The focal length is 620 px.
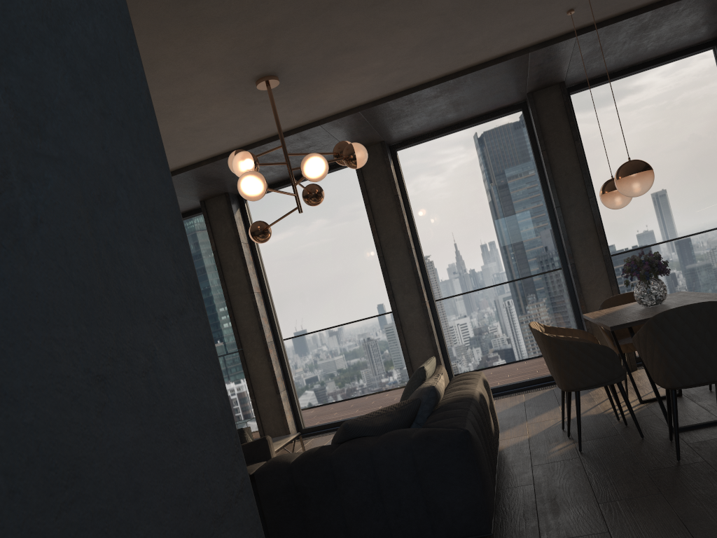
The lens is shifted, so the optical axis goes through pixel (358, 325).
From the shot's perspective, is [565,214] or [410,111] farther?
[565,214]

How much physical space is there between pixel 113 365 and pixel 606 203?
15.5 ft

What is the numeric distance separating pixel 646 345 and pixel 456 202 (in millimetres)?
3754

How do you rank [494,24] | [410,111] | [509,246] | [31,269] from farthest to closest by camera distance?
[509,246] > [410,111] > [494,24] > [31,269]

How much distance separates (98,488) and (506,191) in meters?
6.67

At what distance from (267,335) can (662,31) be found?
16.3 ft

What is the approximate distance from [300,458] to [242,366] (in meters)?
4.31

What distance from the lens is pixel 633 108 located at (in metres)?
6.37

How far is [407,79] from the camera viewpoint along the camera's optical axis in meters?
5.22

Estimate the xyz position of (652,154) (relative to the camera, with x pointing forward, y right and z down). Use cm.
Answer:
(635, 302, -176)

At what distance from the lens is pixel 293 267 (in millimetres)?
7365

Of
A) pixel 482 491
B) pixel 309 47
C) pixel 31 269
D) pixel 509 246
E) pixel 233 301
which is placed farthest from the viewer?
pixel 233 301

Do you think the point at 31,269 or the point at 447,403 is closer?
the point at 31,269

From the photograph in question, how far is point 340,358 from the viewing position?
288 inches

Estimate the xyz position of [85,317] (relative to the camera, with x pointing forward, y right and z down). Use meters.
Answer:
(0.55, -0.24, -0.01)

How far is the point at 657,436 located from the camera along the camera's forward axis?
12.9 feet

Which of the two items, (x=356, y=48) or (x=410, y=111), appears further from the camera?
(x=410, y=111)

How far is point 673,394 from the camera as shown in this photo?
343 centimetres

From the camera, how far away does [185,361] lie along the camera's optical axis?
2.27 ft

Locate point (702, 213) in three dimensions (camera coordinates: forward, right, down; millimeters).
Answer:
(6280, 3495, -1141)

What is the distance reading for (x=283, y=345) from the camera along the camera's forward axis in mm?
7462

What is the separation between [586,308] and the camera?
636 cm

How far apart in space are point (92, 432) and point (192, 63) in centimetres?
398
